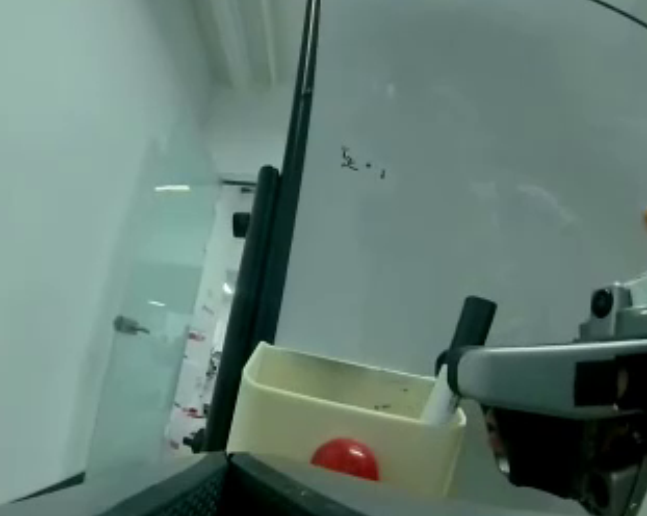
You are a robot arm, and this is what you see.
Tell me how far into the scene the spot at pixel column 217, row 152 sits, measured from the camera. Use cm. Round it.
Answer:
284 cm
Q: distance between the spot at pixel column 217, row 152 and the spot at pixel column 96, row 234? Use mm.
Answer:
1691 mm
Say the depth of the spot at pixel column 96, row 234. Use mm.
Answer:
1401 mm
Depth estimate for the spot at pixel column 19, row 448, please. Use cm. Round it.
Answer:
81 cm
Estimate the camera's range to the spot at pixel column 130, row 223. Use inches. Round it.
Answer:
67 in
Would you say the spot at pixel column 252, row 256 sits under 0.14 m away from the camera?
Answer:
no
